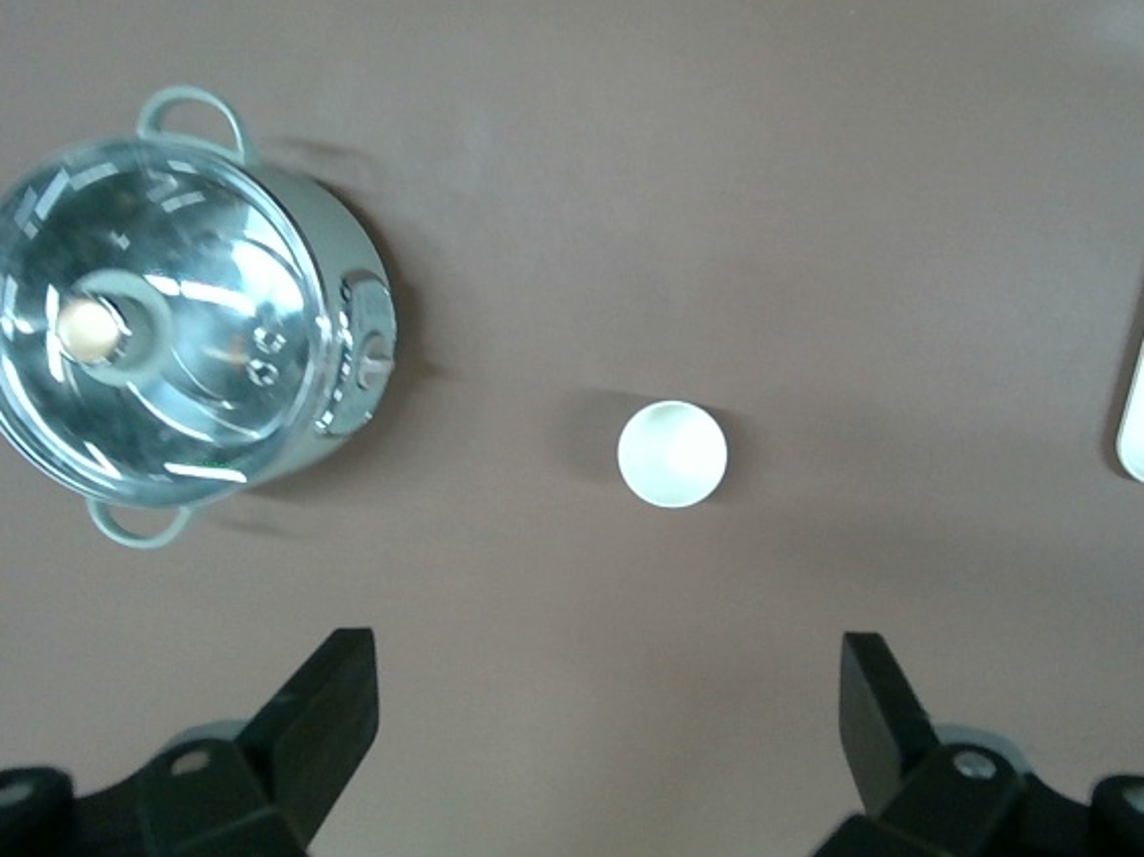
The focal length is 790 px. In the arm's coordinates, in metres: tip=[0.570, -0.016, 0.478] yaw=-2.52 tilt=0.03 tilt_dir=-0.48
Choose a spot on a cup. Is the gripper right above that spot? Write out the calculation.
Cup: pixel (672, 450)
Going straight down, the gripper lands at: (653, 431)
Gap right in the image ≈ 0.014 m
Gap up in the image ≈ -0.014 m
Image right, in the arm's axes = (cos(yaw), sin(yaw)) = (cos(-2.52), sin(-2.52)) = (-0.813, -0.582)
Image up, in the arm's axes = (-sin(yaw), cos(yaw)) = (0.582, -0.813)
Move = gap right × image right + gap up × image up = 0.014 × (-0.813, -0.582) + (-0.014) × (0.582, -0.813) = (-0.020, 0.003) m
Target = tip + move = (0.570, -0.016) + (-0.020, 0.003) = (0.550, -0.013) m
Length of the move = √((-0.020)² + 0.003²) = 0.02022 m
Lined up (within 0.02 m)? 0.02022 ≥ 0.02, so no
